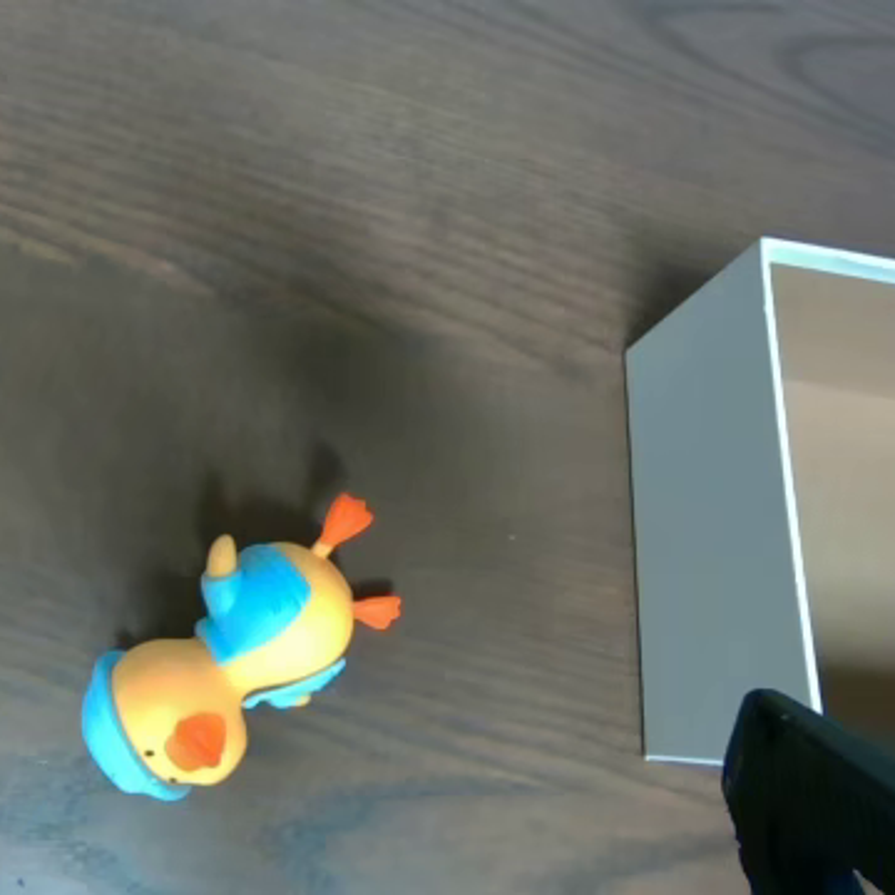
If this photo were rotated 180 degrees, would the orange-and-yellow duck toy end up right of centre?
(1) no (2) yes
(2)
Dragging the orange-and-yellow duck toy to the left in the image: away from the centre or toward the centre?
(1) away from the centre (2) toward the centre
(1)
